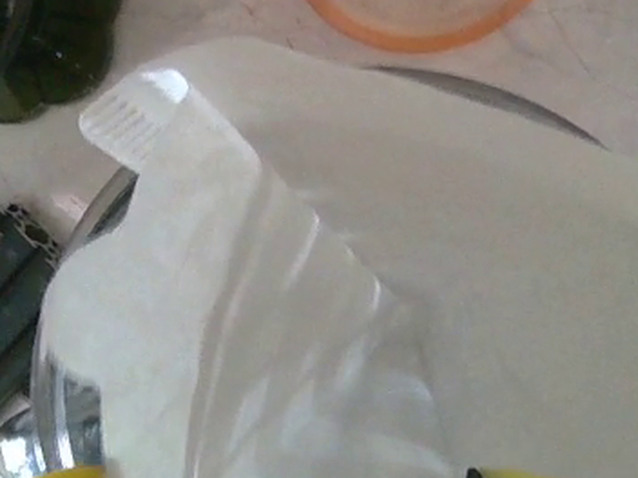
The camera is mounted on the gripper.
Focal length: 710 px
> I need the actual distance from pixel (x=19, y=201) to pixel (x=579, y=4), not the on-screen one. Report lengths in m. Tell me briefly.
0.245 meters or so.
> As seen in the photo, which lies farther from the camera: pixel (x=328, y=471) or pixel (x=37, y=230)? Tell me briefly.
Pixel (x=37, y=230), I'd say.
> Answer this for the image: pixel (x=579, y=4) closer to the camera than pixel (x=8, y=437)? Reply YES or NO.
YES
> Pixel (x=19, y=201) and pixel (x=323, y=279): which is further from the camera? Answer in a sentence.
Pixel (x=19, y=201) is further away.
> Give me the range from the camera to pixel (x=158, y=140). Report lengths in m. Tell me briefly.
Depth: 0.091 meters.
